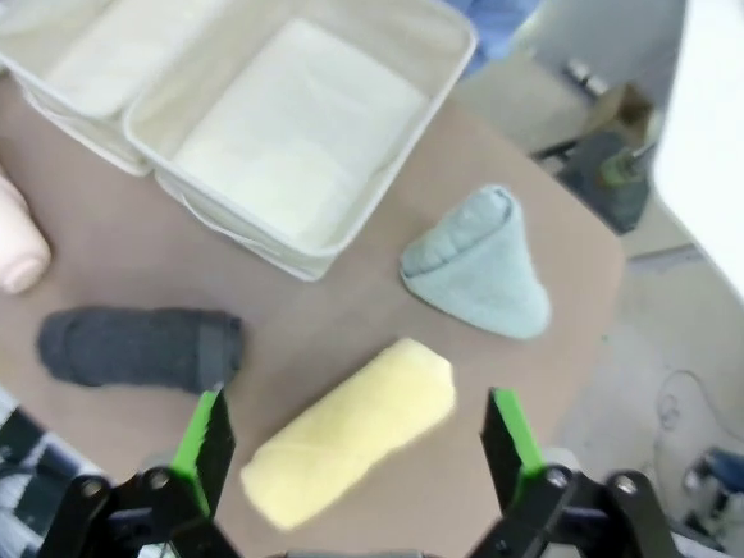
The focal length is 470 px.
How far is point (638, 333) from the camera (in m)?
1.549
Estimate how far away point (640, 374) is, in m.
1.533
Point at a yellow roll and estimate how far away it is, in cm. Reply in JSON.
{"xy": [350, 431], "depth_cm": 41.3}
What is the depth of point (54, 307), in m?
0.436
